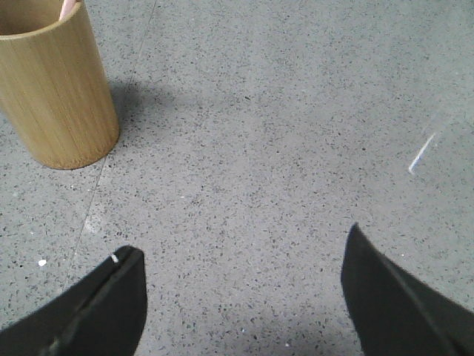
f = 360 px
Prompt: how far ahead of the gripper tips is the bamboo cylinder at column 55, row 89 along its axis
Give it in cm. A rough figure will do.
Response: Roughly 15 centimeters.

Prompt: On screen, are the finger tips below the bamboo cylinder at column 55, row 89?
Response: Yes.

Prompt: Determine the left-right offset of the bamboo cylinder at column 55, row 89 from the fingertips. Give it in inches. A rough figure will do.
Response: 5 inches left.

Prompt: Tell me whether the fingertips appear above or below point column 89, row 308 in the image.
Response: Above.

